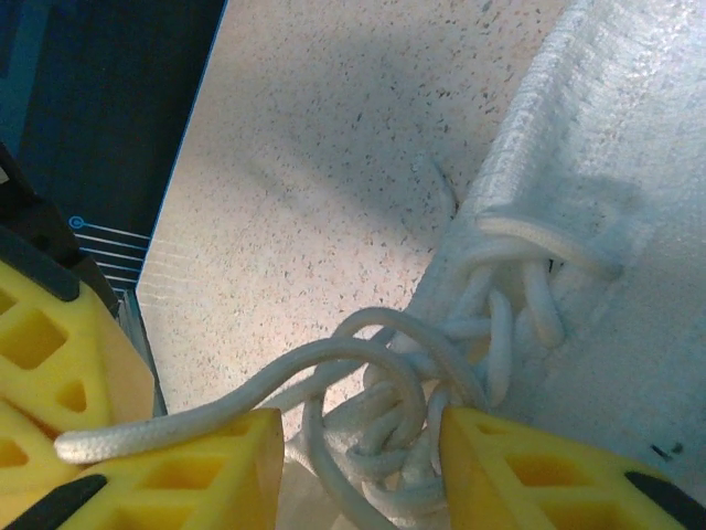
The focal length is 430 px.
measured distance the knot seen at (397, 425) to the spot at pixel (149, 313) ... 50.2 centimeters
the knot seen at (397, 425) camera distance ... 9.8 centimeters
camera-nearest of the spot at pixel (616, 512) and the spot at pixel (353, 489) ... the spot at pixel (616, 512)
